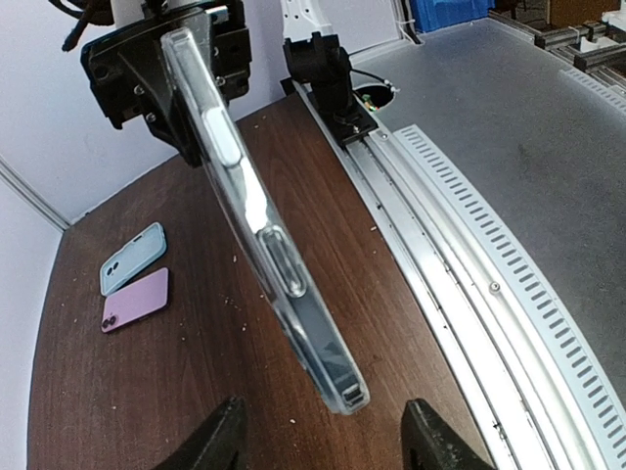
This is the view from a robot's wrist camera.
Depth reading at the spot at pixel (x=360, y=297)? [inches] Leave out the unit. 13.3
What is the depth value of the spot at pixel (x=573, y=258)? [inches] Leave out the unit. 10.8
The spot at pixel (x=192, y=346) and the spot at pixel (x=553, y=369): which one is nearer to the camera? spot at pixel (x=553, y=369)
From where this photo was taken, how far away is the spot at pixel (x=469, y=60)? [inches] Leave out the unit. 20.7
